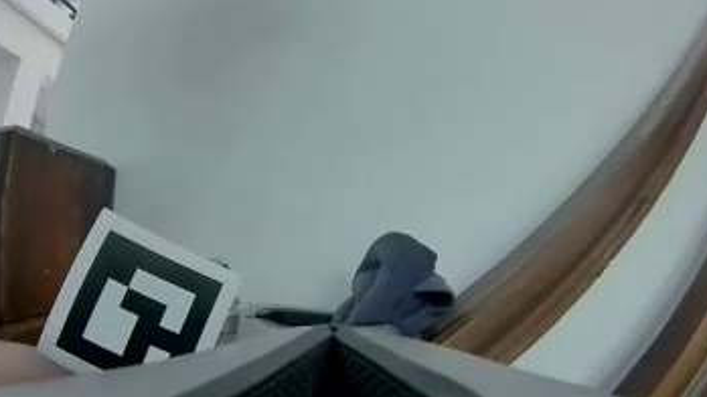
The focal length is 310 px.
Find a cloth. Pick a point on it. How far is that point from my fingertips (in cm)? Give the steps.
Where the fingertips would meet: pixel (326, 327), depth ≈ 10.7 cm
Cloth: pixel (400, 290), depth ≈ 19.9 cm
Ahead = object depth - fingertip depth = 19.9 - 10.7 = 9.2 cm
Right of the fingertips ≈ 4.4 cm
Down from the fingertips ≈ 1.9 cm
Total distance = √(ahead² + right² + down²) = √(9.2² + 4.4² + 1.9²) = 10.4 cm
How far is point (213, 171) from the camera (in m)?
0.30
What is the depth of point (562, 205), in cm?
26.3
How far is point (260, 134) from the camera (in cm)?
30.9
